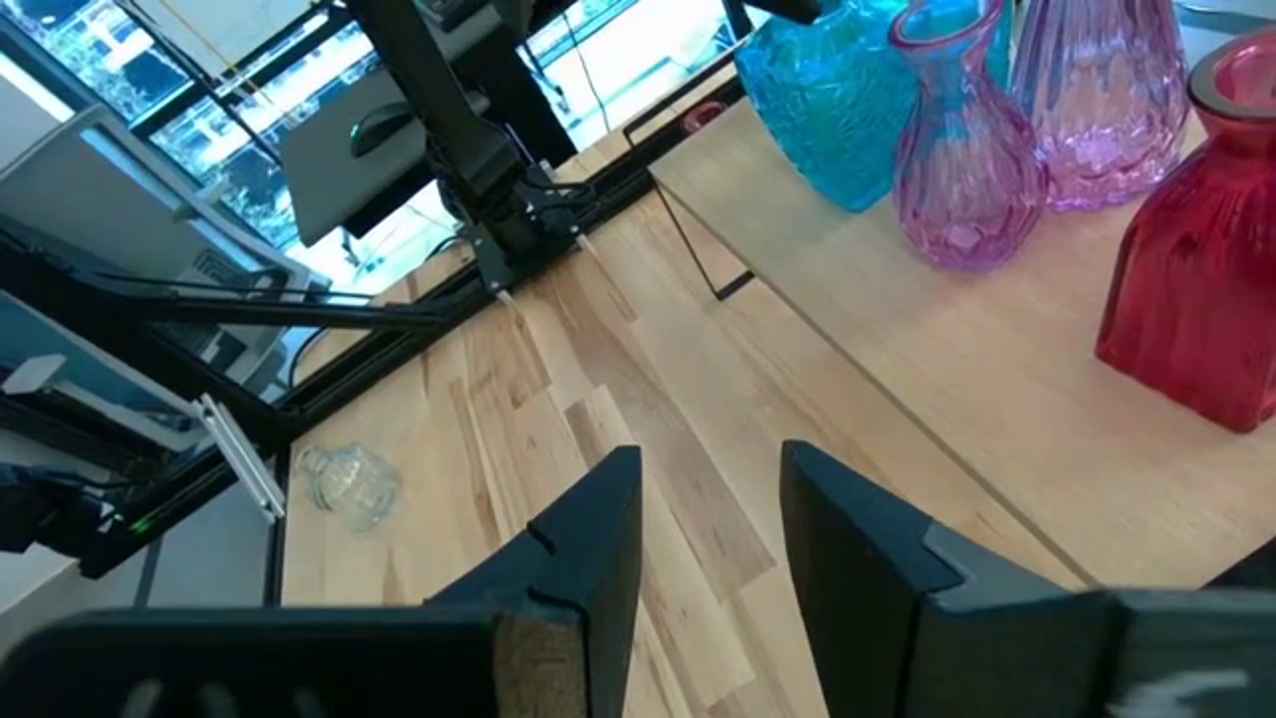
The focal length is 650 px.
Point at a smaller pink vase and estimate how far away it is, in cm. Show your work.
Location: (967, 168)
Edges: (902, 137), (1034, 133)
Span in pixels = sqrt((1034 - 902)**2 + (137 - 133)**2) = 132 px
Actual span ~ 4.9 cm
Distance = focal length * actual span / span in pixels = 650 * 4.9 / 132 = 24.1 cm
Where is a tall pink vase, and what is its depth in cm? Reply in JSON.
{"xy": [1101, 62], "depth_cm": 24.5}
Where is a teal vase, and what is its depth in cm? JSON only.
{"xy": [826, 76], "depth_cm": 29.4}
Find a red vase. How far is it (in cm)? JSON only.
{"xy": [1189, 318], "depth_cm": 19.4}
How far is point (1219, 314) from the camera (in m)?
0.185
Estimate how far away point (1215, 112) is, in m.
0.153
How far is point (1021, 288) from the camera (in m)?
0.273
